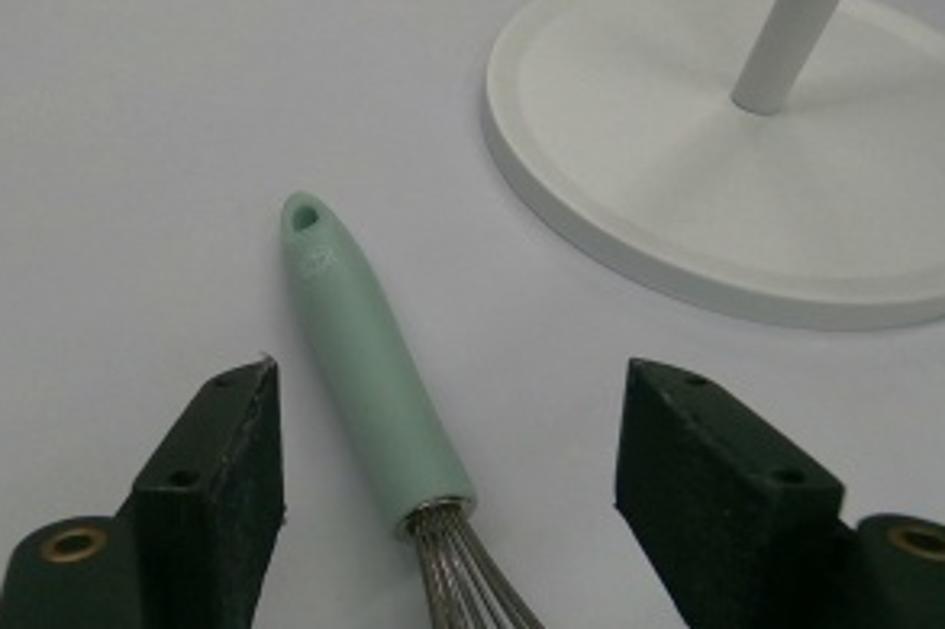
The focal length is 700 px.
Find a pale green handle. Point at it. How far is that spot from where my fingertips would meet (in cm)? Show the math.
Where the fingertips would meet: pixel (440, 421), depth ≈ 11.4 cm
Pale green handle: pixel (417, 472), depth ≈ 15.8 cm
Forward = object depth − fingertip depth = 15.8 − 11.4 = 4.4 cm
Right of the fingertips ≈ -0.1 cm
Down from the fingertips ≈ 1.5 cm
Total distance = √(forward² + right² + down²) = √(4.4² + (-0.1)² + 1.5²) = 4.6 cm
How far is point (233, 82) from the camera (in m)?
0.289
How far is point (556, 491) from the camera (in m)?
0.186
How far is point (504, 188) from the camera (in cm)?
25.3
